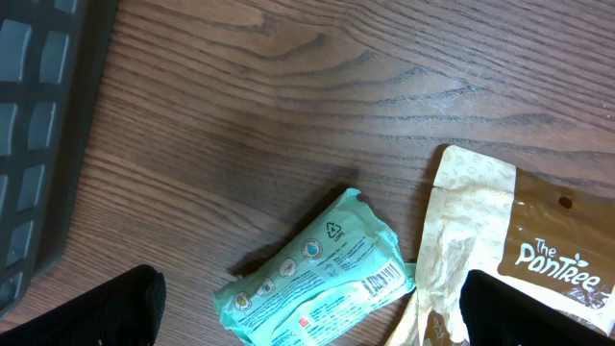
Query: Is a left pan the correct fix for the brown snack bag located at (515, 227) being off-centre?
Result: no
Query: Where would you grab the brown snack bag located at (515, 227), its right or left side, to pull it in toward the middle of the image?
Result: left
